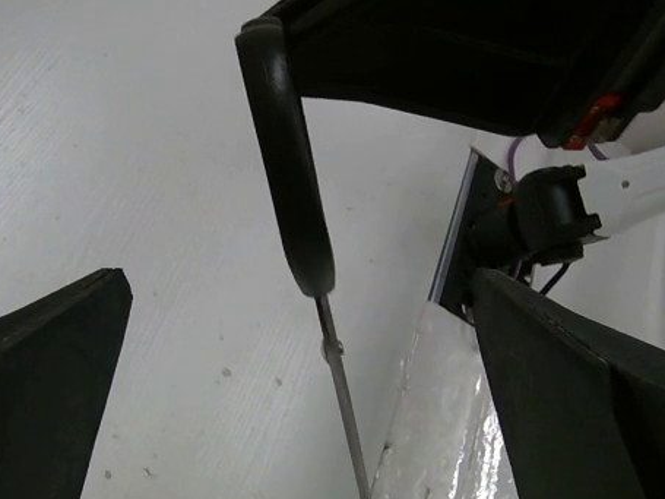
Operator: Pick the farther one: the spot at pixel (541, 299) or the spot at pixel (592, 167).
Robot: the spot at pixel (592, 167)
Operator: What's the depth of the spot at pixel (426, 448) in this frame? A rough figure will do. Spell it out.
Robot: five hundred thirty-three millimetres
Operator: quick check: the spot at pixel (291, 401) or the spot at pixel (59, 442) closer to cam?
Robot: the spot at pixel (59, 442)
